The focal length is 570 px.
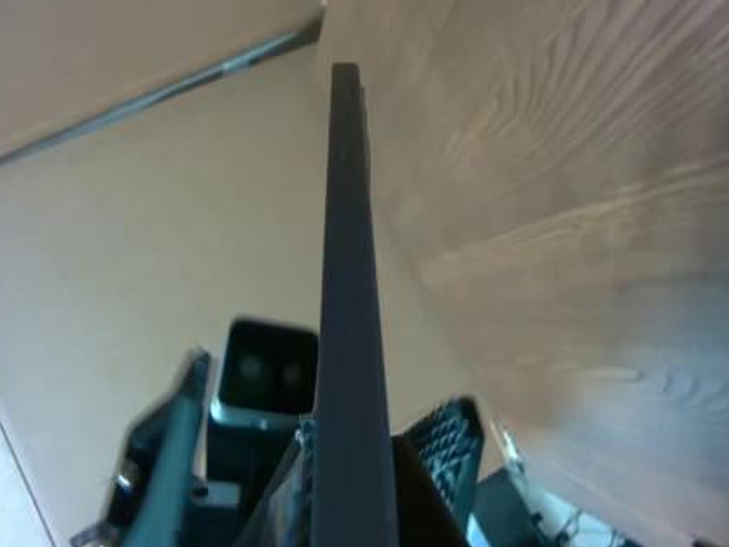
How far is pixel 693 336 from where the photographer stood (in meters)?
0.43

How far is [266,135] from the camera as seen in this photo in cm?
93.9

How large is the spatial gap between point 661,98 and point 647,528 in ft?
1.73

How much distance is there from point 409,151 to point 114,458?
62.8cm

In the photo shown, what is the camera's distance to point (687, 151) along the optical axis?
34.6cm

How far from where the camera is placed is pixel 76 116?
0.82m

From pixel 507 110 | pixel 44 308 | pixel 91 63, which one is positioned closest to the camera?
pixel 507 110

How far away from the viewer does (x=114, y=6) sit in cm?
62.6

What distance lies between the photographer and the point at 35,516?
83.3 centimetres

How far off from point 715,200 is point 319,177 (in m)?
0.68

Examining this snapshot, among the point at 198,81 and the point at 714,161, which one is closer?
the point at 714,161

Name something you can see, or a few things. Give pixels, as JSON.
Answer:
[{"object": "phone", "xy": [350, 276]}]

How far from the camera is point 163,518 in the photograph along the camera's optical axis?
145 mm

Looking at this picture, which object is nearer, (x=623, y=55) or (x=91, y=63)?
(x=623, y=55)

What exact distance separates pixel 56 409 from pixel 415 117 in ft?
2.19

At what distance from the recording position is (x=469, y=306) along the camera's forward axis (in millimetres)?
817

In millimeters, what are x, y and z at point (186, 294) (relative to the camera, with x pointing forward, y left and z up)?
(895, 279, -32)

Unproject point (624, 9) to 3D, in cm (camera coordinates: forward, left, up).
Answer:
(33.6, -15.8, 16.0)
